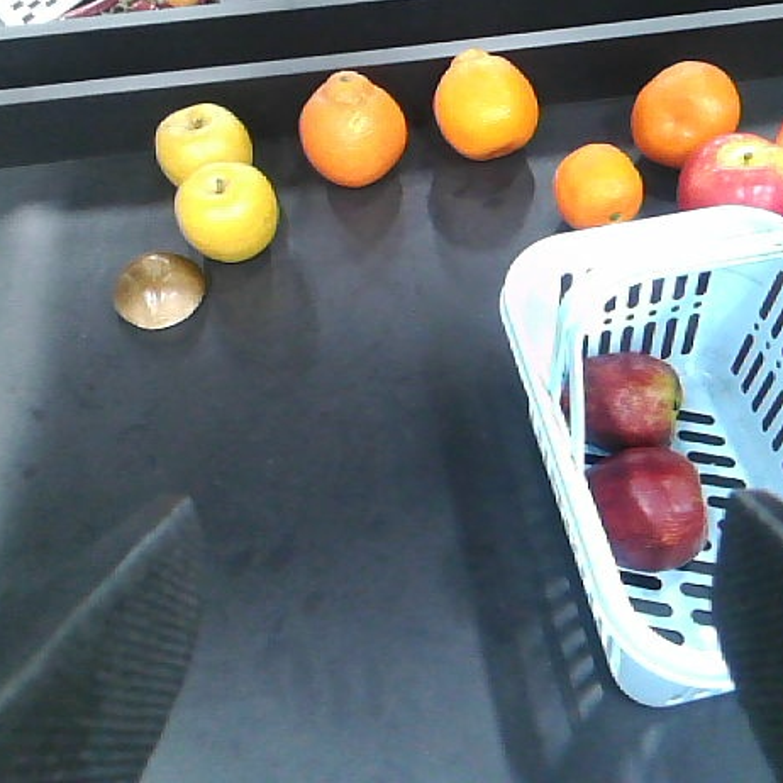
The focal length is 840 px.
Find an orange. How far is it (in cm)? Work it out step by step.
Pixel: (353, 126)
Endpoints: (313, 92), (389, 168)
Apparent span = √((389 − 313)² + (168 − 92)²) = 107 px
Real span ≈ 9.0 cm
Depth = focal length × real span / apparent span = 840 × 9.0 / 107 = 70.7 cm
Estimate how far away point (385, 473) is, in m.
0.588
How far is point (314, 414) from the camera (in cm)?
61.9
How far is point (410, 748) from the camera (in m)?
0.482
